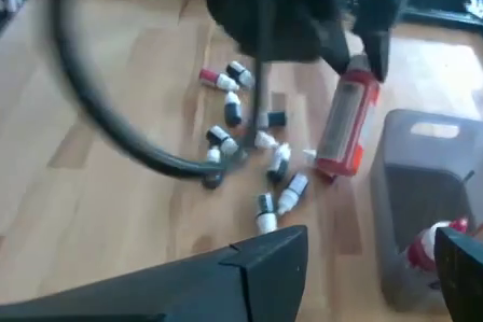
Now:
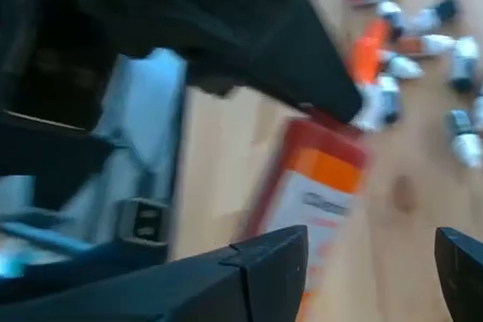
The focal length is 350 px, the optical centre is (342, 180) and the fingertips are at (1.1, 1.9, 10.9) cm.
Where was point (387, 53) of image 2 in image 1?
[223, 133]
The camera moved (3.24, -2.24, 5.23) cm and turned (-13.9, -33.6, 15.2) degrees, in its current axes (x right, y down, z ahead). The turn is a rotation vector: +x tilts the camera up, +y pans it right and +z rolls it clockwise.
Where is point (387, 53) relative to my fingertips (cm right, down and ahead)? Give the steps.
In image 1: (223, 133)
Lens distortion: small, but the point shifts too little to triangulate reliably
Estimated depth ≈ 32.0 cm
Right of the camera = (x - centre x) · depth / focal length = (387 - 342) · 32.0 / 350 = 4.1 cm
Down from the camera = (y - centre y) · depth / focal length = (53 - 180) · 32.0 / 350 = -11.6 cm
Offset = (right, down, depth) - fingertips = (4.1, -11.6, 32.0) - (1.1, 1.9, 10.9) = (3.0, -13.5, 21.1) cm
If I closed now, would that point be between the fingertips? no
